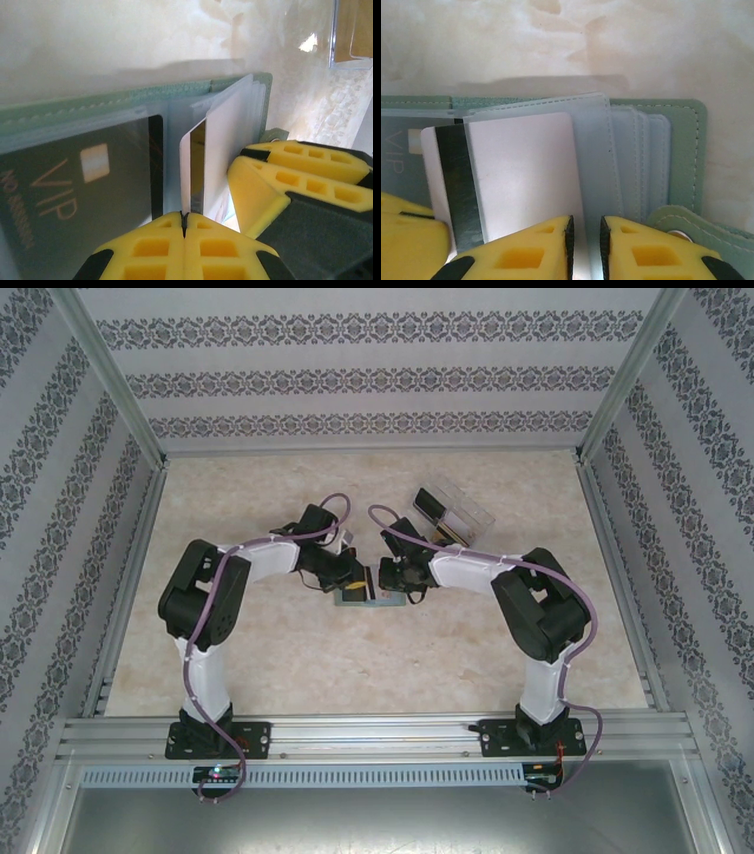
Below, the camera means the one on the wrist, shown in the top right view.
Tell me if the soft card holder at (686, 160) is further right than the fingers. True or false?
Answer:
True
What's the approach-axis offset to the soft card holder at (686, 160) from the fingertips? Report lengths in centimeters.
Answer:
0.5cm
